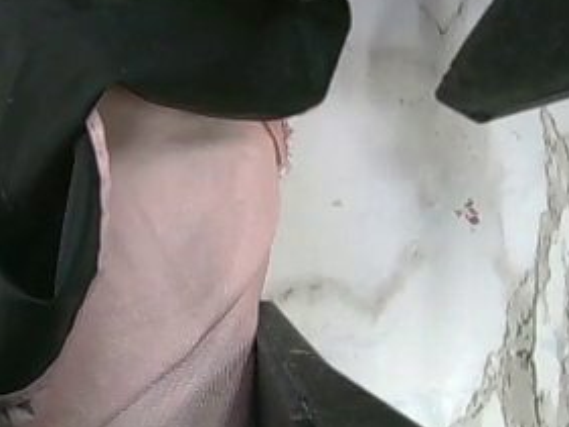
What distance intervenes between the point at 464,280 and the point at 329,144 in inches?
2.12

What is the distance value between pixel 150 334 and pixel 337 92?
109 mm

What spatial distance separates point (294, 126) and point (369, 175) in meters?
0.024

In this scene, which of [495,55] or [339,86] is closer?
[495,55]

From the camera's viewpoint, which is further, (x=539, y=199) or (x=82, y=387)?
(x=539, y=199)

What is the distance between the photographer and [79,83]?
99 millimetres

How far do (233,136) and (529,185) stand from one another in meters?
0.140

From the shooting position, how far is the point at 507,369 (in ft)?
0.732

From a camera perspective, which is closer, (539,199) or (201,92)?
(201,92)

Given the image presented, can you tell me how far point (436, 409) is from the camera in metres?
0.208

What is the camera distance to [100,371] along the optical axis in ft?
0.353

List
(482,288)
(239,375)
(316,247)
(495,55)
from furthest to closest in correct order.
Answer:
1. (482,288)
2. (316,247)
3. (495,55)
4. (239,375)

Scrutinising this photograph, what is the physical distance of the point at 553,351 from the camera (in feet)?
0.766

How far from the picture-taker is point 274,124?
126 millimetres

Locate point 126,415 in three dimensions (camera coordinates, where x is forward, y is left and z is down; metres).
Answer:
(0.108, 0.022, 0.028)

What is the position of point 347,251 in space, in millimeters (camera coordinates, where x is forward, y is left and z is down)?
(199, -15, 9)

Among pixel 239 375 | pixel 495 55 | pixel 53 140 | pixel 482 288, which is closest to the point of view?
pixel 53 140

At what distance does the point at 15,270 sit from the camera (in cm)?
10.4

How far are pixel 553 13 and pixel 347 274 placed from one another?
7.4 centimetres

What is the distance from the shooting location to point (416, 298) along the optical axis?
0.209 meters

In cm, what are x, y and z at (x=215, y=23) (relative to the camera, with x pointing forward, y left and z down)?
(11.4, 1.0, -2.7)

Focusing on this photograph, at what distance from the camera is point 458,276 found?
8.57 inches
